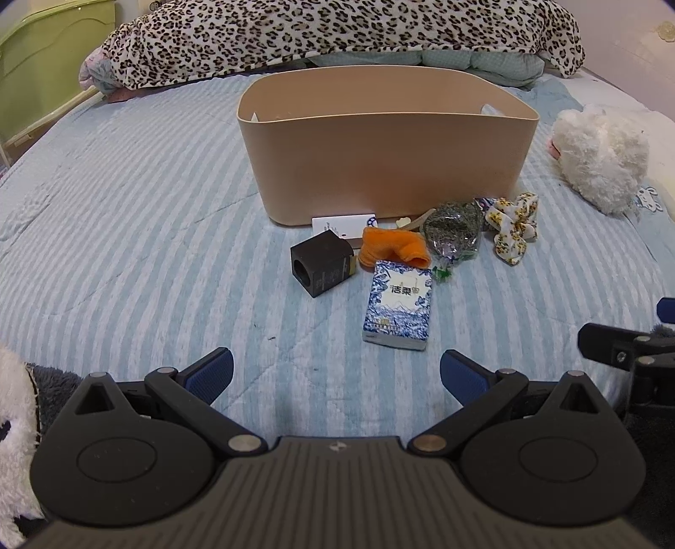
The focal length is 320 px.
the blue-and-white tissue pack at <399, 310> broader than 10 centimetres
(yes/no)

no

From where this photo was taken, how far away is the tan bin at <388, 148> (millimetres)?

The depth is 236 millimetres.

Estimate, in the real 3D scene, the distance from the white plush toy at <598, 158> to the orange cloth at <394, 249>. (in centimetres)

Estimated: 33.5 centimetres.

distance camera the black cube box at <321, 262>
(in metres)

Approximately 0.236 metres.

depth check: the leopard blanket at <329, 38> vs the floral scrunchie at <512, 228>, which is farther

The leopard blanket is further.

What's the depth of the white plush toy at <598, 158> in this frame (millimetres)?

The depth is 290 millimetres.

